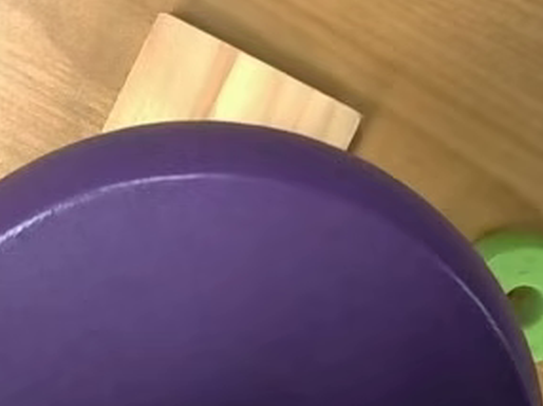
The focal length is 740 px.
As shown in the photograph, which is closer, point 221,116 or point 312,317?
point 312,317

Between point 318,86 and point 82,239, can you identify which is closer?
point 82,239

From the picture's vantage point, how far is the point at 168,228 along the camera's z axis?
0.066m

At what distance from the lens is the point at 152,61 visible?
0.857 ft

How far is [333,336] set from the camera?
0.071m

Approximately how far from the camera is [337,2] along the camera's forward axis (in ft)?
0.927

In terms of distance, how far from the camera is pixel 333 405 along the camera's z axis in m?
0.073

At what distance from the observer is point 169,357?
7.0 centimetres

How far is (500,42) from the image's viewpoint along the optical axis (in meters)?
0.292

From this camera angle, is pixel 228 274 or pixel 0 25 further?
pixel 0 25

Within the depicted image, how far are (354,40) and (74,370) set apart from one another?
0.236 meters

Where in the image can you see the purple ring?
(42, 351)

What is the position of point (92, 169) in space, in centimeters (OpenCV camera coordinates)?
(-1.7, -0.3, 6.8)

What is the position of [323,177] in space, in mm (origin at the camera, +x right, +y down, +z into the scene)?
(5, -2, 69)

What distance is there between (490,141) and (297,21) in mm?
90

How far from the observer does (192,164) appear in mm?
67

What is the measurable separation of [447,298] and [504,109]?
242mm
